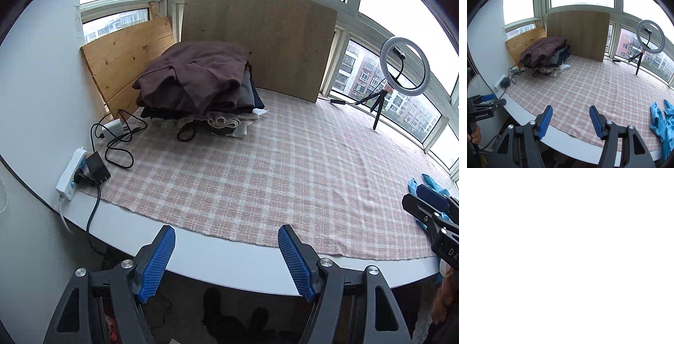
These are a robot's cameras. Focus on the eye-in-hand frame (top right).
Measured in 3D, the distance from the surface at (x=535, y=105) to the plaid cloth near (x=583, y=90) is 24 centimetres.
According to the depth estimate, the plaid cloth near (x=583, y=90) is 40 centimetres from the camera.
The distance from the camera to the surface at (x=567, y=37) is 54 centimetres.
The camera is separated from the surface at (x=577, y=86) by 41 centimetres.
